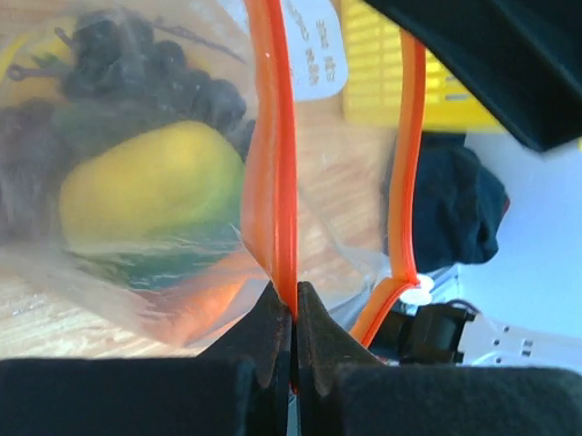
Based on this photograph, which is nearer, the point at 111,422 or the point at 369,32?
the point at 111,422

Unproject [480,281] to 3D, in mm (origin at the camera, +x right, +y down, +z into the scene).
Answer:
(331, 111, 774)

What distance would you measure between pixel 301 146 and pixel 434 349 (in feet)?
0.869

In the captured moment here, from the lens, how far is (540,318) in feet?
2.349

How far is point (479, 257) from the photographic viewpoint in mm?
622

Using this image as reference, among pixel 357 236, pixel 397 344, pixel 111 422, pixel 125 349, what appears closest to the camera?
pixel 111 422

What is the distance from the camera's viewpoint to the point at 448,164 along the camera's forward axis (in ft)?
1.973

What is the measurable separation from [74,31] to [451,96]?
0.318 m

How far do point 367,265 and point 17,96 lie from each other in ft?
1.447

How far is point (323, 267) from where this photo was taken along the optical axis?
52.3 centimetres

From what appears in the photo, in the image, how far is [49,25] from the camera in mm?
292

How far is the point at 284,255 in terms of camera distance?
0.118 meters

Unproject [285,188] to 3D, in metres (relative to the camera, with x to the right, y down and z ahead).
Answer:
(-0.002, -0.008, 0.121)

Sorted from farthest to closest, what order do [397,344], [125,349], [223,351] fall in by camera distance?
[397,344], [125,349], [223,351]

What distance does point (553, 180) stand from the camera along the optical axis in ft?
2.178

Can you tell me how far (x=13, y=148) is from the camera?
260mm

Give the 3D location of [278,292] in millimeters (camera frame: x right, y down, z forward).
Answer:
(-3, 20, 122)

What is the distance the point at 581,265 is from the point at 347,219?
388 millimetres

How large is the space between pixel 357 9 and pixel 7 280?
42.1 centimetres

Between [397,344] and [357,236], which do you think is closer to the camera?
[397,344]

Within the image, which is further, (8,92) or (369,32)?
(369,32)

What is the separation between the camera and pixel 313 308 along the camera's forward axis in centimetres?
11.5

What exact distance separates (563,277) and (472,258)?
209 mm
